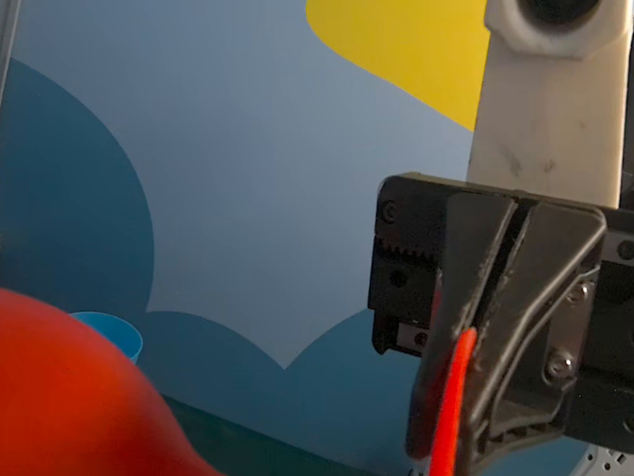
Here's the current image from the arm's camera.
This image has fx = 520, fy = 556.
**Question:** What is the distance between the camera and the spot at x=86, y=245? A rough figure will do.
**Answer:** 80 centimetres.

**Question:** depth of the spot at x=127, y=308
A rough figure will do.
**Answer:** Approximately 82 centimetres.

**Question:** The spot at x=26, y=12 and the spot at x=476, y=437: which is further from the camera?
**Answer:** I think the spot at x=26, y=12.

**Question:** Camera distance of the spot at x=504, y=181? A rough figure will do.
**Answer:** It's 16 centimetres away.

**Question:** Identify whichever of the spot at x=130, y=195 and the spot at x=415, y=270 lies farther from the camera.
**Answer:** The spot at x=130, y=195 is further away.

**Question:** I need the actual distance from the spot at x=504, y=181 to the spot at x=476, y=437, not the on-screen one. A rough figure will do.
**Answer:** About 8 centimetres.

